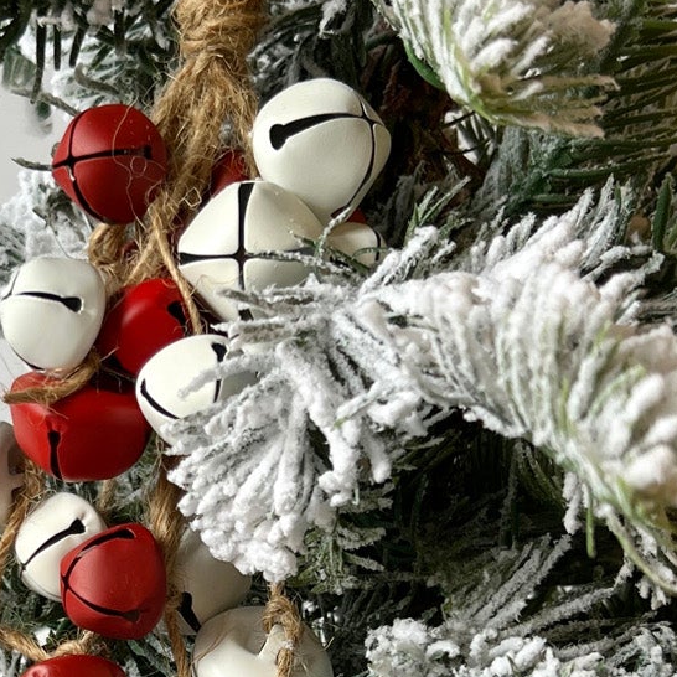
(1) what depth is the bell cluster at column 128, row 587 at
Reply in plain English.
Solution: Maybe 55.7 cm.
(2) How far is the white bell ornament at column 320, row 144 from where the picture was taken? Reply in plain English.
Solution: Roughly 55.1 cm.
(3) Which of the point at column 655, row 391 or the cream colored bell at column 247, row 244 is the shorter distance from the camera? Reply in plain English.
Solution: The point at column 655, row 391, I think.
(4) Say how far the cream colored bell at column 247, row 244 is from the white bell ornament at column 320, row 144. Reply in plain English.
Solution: Close to 2.7 cm.
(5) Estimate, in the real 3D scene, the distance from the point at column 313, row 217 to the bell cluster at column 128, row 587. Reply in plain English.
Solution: Approximately 8.8 cm.
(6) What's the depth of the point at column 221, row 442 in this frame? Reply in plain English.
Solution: Somewhere near 51.3 cm.
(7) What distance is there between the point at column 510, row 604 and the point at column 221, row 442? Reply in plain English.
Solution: Just about 7.4 cm.
